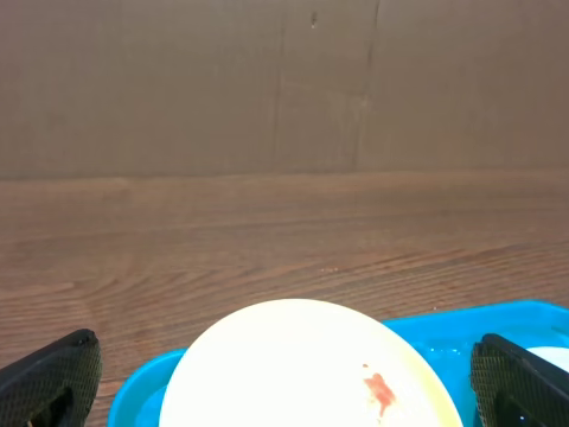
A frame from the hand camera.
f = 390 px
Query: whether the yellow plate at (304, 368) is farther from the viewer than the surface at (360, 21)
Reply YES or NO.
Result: NO
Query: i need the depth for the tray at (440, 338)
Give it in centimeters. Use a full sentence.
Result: The camera sees the tray at (440, 338) at a depth of 33.4 cm.
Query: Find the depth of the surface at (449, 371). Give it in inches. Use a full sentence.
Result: The surface at (449, 371) appears at a camera distance of 12.0 in.
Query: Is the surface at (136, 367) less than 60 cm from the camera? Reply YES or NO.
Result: YES
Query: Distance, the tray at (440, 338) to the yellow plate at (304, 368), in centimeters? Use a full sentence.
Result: The segment joining the tray at (440, 338) and the yellow plate at (304, 368) has a length of 13.2 cm.
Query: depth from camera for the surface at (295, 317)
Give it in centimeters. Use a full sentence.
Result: In camera coordinates, the surface at (295, 317) has a depth of 30.8 cm.
